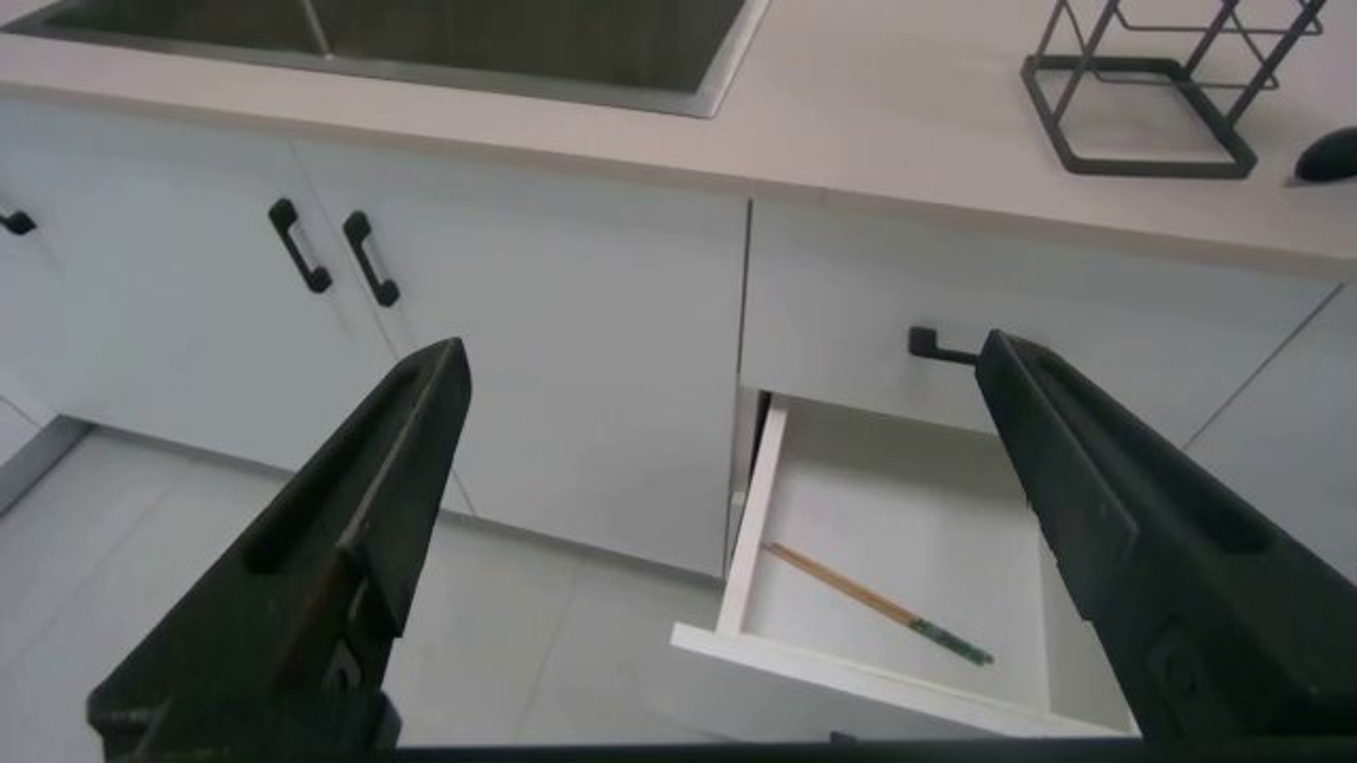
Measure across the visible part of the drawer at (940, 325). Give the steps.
Actual span ≈ 37.6 cm
Opposite edges: (747, 297), (1253, 372)
Span in the image = √((1253 - 747)² + (372 - 297)²) = 512 px
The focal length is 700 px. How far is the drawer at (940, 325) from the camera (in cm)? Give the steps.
Distance from the camera = focal length × actual span / span in the image = 700 × 37.6 / 512 = 51.4 cm
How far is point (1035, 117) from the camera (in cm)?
53.1
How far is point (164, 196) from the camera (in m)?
0.658
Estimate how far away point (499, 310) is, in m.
0.660
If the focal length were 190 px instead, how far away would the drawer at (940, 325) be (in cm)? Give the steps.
Distance from the camera = focal length × actual span / span in the image = 190 × 37.6 / 512 = 14.0 cm
